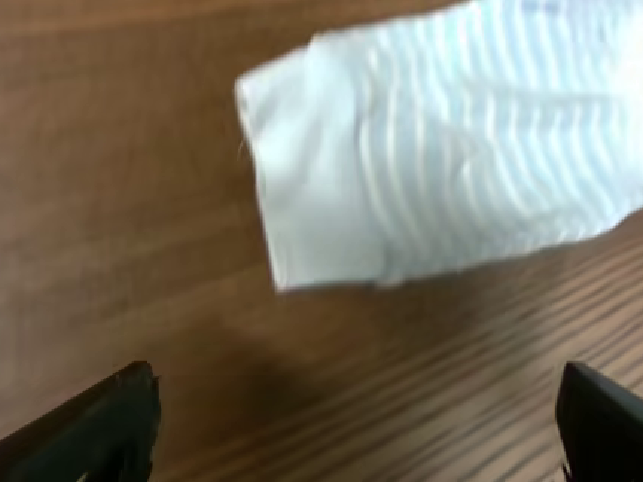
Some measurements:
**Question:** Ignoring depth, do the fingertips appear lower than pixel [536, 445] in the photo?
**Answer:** no

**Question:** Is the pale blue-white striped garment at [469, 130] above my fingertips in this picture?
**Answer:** yes

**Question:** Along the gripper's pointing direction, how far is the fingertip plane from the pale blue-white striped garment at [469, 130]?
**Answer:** 11.0 centimetres

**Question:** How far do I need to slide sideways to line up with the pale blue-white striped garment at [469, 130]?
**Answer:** right by 4.1 centimetres

